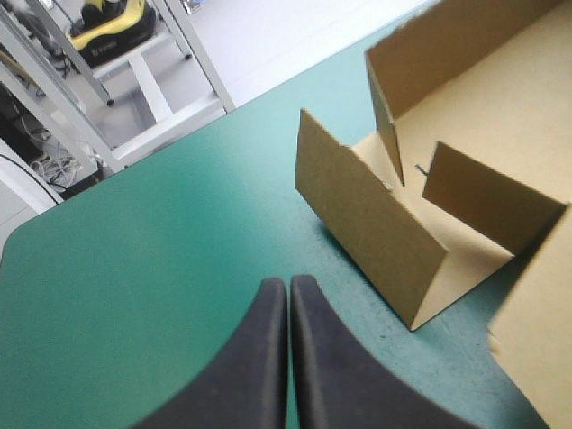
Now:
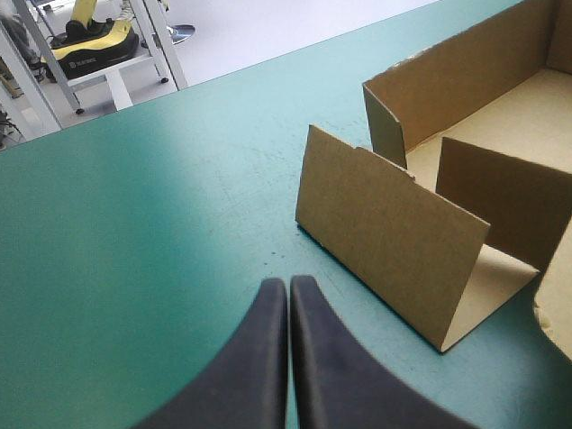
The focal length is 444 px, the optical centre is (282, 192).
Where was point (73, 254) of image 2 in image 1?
[130, 356]
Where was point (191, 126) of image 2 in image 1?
[231, 169]
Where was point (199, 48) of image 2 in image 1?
[218, 14]
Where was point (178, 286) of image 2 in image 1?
hidden
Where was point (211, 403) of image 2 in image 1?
on the gripper
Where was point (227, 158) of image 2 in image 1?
[278, 213]
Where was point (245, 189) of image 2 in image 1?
[305, 260]
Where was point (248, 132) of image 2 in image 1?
hidden
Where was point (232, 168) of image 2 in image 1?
[286, 228]
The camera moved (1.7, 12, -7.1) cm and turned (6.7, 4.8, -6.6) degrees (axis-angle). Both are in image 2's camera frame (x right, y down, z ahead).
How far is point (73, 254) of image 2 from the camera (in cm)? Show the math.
Match in image 1: (130, 356)
Lens distortion: small
With the camera's turn undone = (130, 356) rotated by (-6.7, -4.8, 6.6) degrees = (55, 402)
Parallax in y = 402 - 254 = 148 px
Pixels from centre = 402 - 192 = 210 px
Depth = (focal length × move down - pixels from centre × move ahead) / parallax = (444 × 12 - 210 × (-7.1)) / 148 = (5328 - (-1491)) / 148 = 6819 / 148 = 46.1 cm
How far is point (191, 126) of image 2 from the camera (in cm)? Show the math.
Match in image 1: (231, 169)
Lens distortion: small
With the camera's turn undone = (231, 169) rotated by (-6.7, -4.8, 6.6) degrees = (193, 213)
Parallax in y = 213 - 126 = 87 px
Pixels from centre = 213 - 192 = 21 px
Depth = (focal length × move down - pixels from centre × move ahead) / parallax = (444 × 12 - 21 × (-7.1)) / 87 = (5328 - (-149.1)) / 87 = 5477.1 / 87 = 63.0 cm
